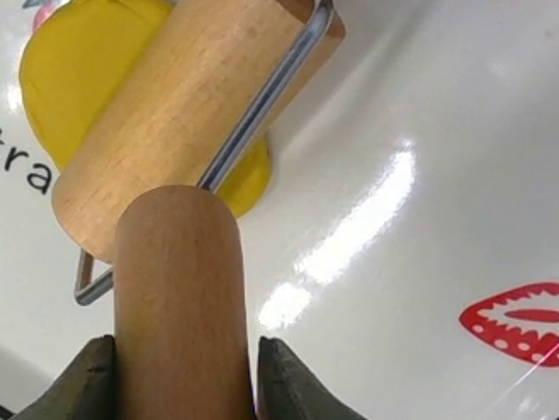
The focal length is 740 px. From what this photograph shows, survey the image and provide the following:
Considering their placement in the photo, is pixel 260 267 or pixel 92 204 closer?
pixel 92 204

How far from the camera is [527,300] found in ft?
0.788

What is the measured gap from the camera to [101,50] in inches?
8.97

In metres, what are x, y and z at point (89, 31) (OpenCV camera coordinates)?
(-0.059, -0.055, 0.226)

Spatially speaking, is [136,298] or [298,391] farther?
[136,298]

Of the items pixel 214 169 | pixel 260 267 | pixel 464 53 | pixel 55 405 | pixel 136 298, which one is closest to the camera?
pixel 55 405

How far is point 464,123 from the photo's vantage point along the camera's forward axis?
223 millimetres

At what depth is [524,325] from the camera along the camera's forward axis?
9.62 inches

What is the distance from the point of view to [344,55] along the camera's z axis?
0.222 metres

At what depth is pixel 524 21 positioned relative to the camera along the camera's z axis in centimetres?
20.9

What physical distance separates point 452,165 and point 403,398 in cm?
8.9

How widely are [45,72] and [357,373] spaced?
14.9cm

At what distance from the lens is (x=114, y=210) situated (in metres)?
0.203

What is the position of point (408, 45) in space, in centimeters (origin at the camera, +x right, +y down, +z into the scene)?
(3.6, -4.6, 21.7)

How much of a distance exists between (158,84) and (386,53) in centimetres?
7.0

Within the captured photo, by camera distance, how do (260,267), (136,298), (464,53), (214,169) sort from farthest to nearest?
(260,267) → (464,53) → (214,169) → (136,298)

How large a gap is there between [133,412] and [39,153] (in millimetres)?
164

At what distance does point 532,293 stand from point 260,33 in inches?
4.89

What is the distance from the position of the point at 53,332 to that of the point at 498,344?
0.167m

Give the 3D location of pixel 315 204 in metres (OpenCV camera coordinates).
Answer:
(0.011, -0.001, 0.242)

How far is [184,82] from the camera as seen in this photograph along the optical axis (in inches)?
7.26

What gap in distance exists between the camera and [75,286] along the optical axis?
0.849 feet

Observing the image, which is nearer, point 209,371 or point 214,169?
point 209,371
